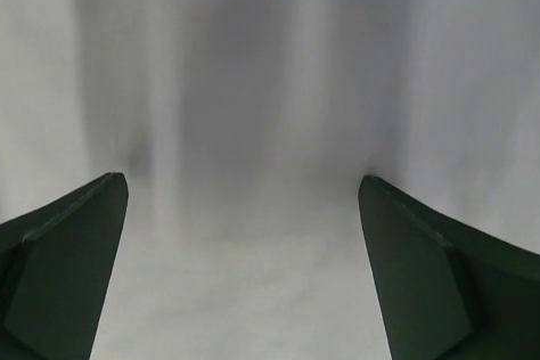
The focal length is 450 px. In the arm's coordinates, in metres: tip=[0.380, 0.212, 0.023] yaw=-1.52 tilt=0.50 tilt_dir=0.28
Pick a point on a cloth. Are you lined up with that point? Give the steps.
Cloth: at (247, 35)
Where the gripper would land: (241, 178)
Error right in the picture ≈ 0.002 m
Error up in the picture ≈ 0.049 m
Picture right, in the arm's axes = (cos(yaw), sin(yaw)) = (cos(-1.52), sin(-1.52)) = (0.051, -0.999)
Picture up, in the arm's axes = (-sin(yaw), cos(yaw)) = (0.999, 0.051)
Move = error right × picture right + error up × picture up = 0.002 × (0.051, -0.999) + 0.049 × (0.999, 0.051) = (0.049, 0.001) m
Goal = tip + move = (0.380, 0.212) + (0.049, 0.001) = (0.429, 0.213) m
Length of the move = √(0.049² + 0.001²) = 0.049 m
Lined up (within 0.02 m)? 0.049 ≥ 0.02, so no
